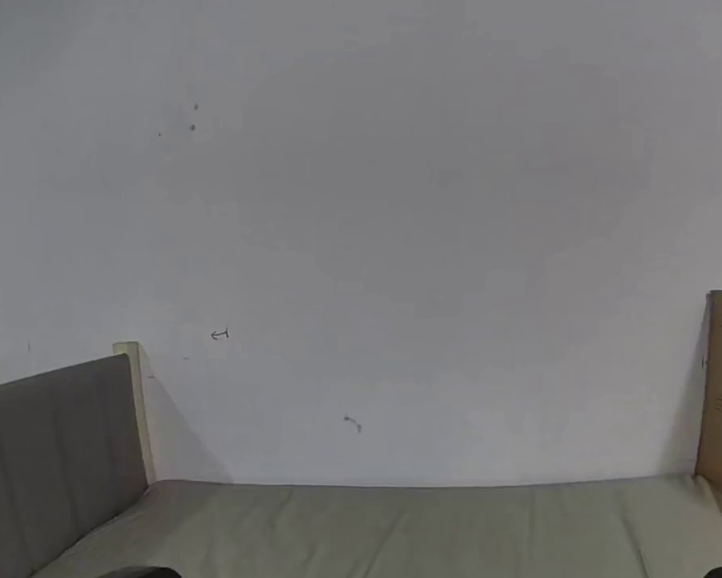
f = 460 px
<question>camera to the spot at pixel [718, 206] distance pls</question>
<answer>Close to 93.4 cm.</answer>
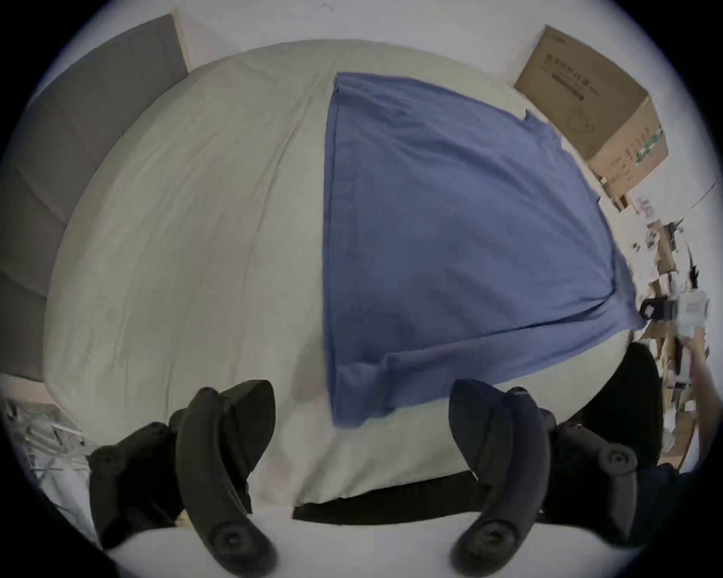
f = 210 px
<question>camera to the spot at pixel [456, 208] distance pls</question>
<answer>Close to 17.9 cm.</answer>
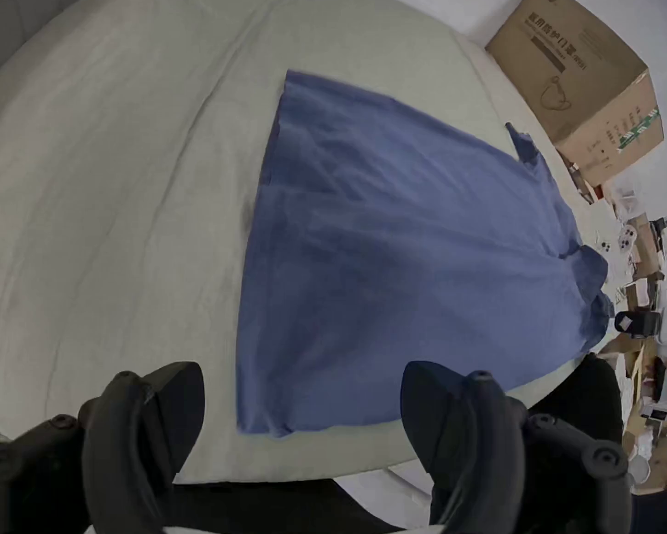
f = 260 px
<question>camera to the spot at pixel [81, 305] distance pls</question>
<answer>Close to 12.7 cm.</answer>
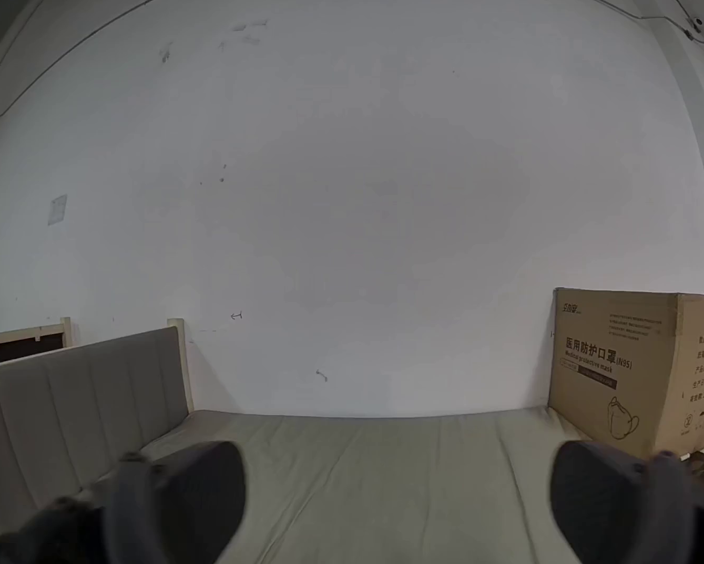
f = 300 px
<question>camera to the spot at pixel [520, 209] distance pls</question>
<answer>Close to 102.4 cm.</answer>
